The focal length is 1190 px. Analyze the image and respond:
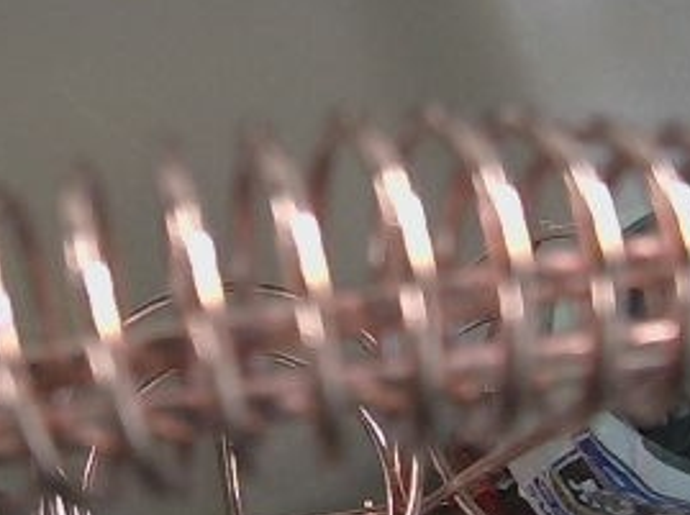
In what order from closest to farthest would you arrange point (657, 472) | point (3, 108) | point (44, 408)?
point (44, 408), point (657, 472), point (3, 108)

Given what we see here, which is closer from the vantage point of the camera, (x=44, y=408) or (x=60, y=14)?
(x=44, y=408)

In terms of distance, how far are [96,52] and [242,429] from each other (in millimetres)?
383

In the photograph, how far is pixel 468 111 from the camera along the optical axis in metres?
0.445

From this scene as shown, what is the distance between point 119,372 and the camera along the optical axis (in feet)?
0.256

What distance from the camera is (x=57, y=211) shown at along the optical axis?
41.7 cm

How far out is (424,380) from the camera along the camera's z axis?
0.081 meters

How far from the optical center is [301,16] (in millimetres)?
455

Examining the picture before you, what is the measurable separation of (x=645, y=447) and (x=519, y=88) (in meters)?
0.249

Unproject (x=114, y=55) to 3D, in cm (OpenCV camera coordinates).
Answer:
(-8.7, -7.7, 44.3)

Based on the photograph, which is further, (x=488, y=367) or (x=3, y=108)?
(x=3, y=108)

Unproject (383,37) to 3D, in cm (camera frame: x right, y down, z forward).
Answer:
(1.5, -8.4, 45.4)

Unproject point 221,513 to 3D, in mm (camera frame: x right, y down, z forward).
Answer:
(-40, 82, 384)

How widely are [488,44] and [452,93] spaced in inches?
1.04

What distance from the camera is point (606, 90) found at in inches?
17.82

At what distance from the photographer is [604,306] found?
8.3 centimetres

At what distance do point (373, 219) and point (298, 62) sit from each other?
0.070 m

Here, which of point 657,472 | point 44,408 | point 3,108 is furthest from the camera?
point 3,108

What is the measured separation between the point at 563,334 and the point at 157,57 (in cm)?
38.0

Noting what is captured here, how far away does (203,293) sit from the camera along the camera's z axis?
0.085m

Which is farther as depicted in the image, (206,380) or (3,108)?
(3,108)

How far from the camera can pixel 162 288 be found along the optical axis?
0.408 metres

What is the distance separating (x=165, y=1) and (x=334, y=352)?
15.50 inches
